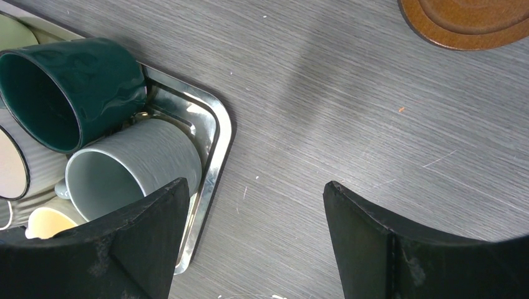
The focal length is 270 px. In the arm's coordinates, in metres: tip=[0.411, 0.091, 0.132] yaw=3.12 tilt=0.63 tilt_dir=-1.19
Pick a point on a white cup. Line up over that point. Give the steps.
White cup: at (133, 162)
Spot straight below the gripper: (291, 136)
Offset right in the image ≈ -0.118 m
Offset up in the image ≈ -0.012 m
Image right, in the arm's axes = (cos(yaw), sin(yaw)) = (cos(3.12), sin(3.12)) = (-1.000, 0.022)
Image up, in the arm's axes = (-sin(yaw), cos(yaw)) = (-0.022, -1.000)
Move = offset right × image right + offset up × image up = -0.118 × (-1.000, 0.022) + (-0.012) × (-0.022, -1.000) = (0.118, 0.009) m
Target = tip + move = (0.411, 0.091) + (0.118, 0.009) = (0.529, 0.100) m
Length of the move = √(0.118² + 0.009²) = 0.118 m
Already lined up (within 0.02 m)? 0.118 ≥ 0.02, so no
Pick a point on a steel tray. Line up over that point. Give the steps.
Steel tray: at (181, 104)
Spot straight below the gripper: (291, 136)
Offset right in the image ≈ -0.116 m
Offset up in the image ≈ 0.027 m
Image right, in the arm's axes = (cos(yaw), sin(yaw)) = (cos(3.12), sin(3.12)) = (-1.000, 0.022)
Image up, in the arm's axes = (-sin(yaw), cos(yaw)) = (-0.022, -1.000)
Move = offset right × image right + offset up × image up = -0.116 × (-1.000, 0.022) + 0.027 × (-0.022, -1.000) = (0.115, -0.030) m
Target = tip + move = (0.411, 0.091) + (0.115, -0.030) = (0.526, 0.061) m
Length of the move = √(0.115² + (-0.030)²) = 0.119 m
Already lined up (within 0.02 m)? 0.119 ≥ 0.02, so no
